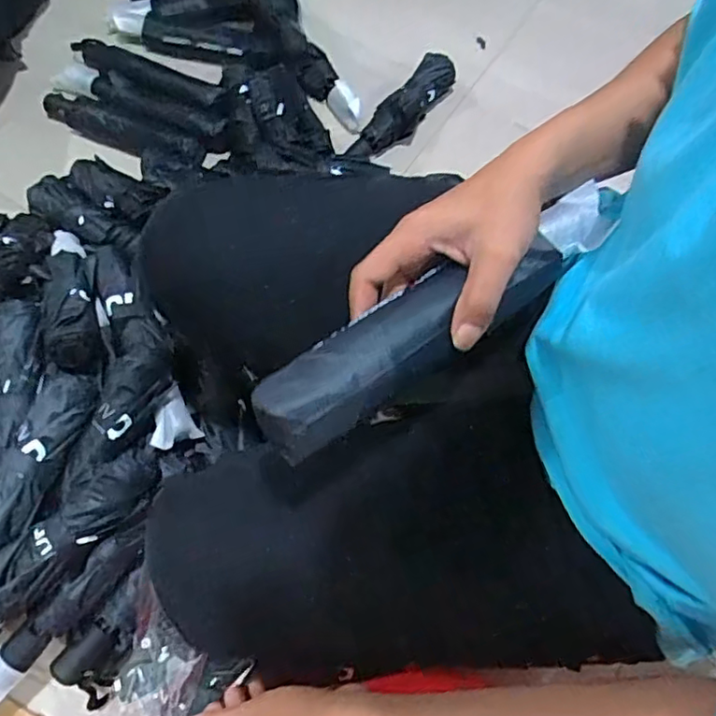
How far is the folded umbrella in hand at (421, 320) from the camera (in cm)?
41.0
